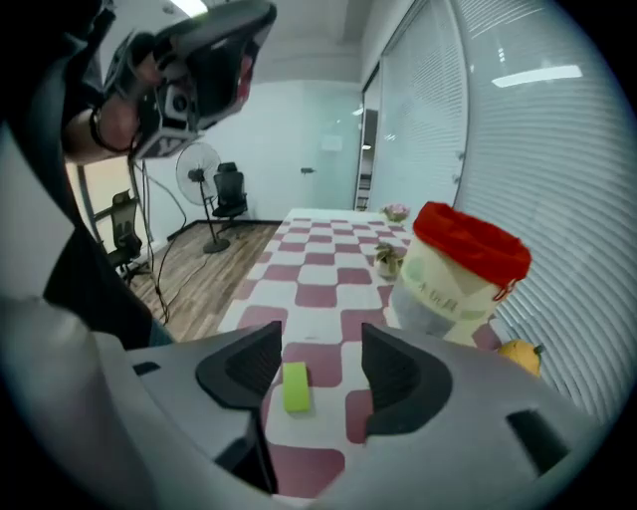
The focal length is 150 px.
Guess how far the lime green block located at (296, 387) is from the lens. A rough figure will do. The camera is 15 cm from the lime green block located at (296, 387).
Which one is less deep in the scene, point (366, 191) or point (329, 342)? point (329, 342)
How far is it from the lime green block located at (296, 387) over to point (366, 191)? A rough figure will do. Roughly 278 cm.
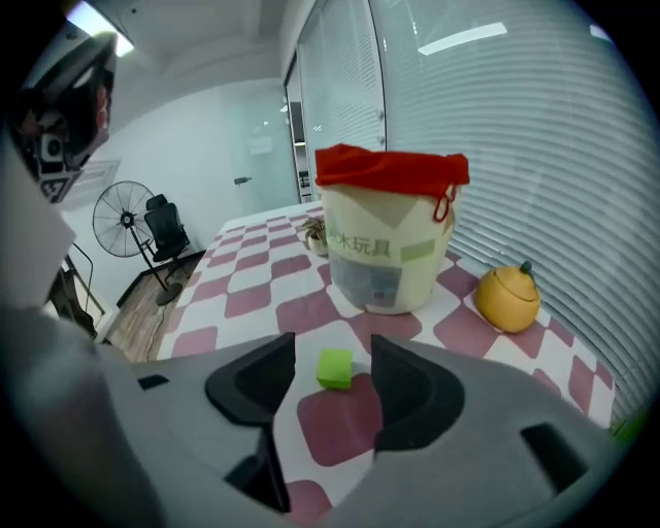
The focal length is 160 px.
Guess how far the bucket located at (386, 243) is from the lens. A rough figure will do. The camera is 15 cm from the bucket located at (386, 243).
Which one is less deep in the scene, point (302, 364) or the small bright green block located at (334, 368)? the small bright green block located at (334, 368)
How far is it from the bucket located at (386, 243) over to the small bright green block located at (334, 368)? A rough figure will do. Roughly 13 cm.
